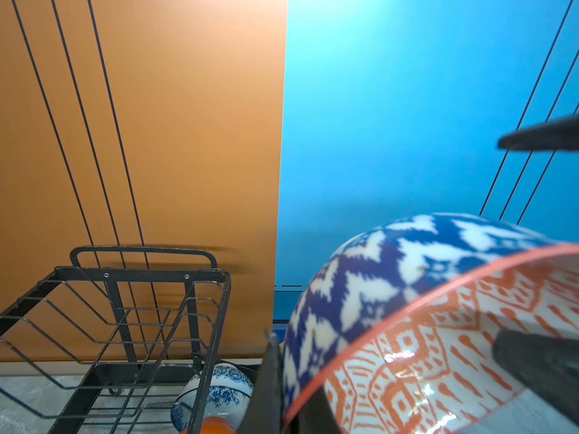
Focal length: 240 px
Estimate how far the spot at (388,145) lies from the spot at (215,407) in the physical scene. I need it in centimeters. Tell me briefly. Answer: approx 40.2cm
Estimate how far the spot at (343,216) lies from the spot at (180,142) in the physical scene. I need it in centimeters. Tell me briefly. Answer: approx 24.8cm
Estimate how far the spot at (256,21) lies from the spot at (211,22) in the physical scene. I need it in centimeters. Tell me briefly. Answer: approx 4.8cm
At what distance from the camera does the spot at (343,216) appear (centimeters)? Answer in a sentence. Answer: I'd say 37.3cm.
